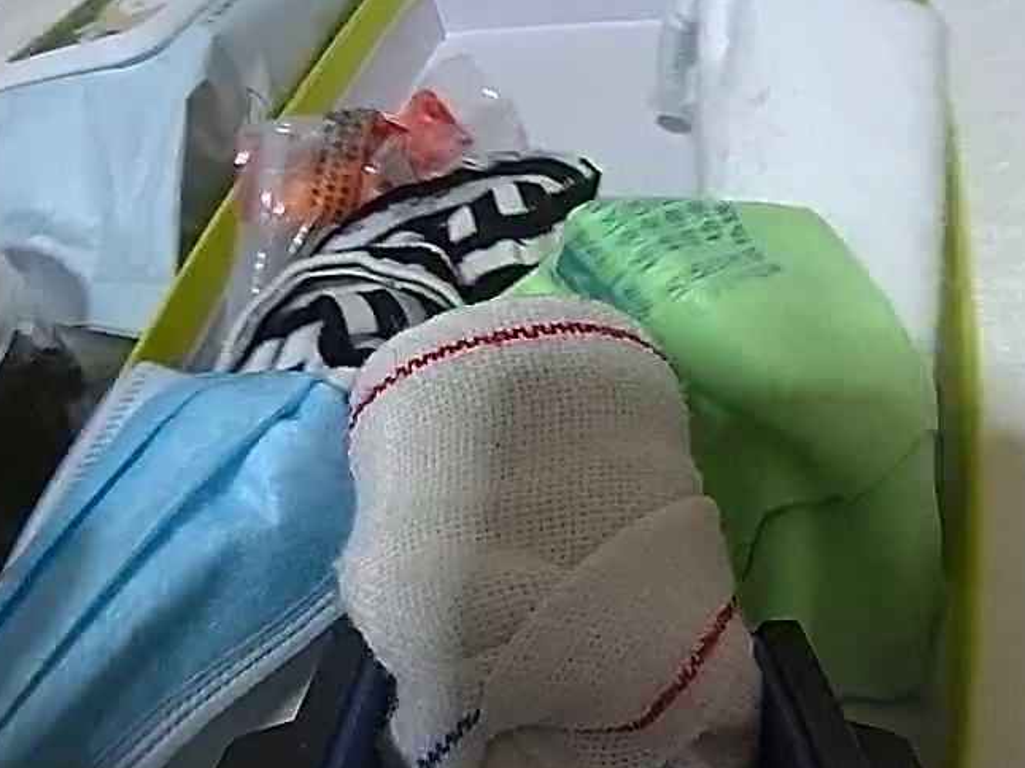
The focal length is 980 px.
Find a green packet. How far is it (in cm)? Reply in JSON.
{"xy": [773, 355], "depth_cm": 12.1}
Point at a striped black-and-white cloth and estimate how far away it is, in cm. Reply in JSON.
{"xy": [439, 244], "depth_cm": 17.6}
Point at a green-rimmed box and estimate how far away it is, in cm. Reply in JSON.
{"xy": [955, 355], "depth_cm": 14.6}
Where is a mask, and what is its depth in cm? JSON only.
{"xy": [153, 577], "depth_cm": 12.7}
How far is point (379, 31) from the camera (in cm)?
26.5
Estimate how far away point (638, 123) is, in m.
0.25
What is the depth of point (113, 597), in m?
0.13
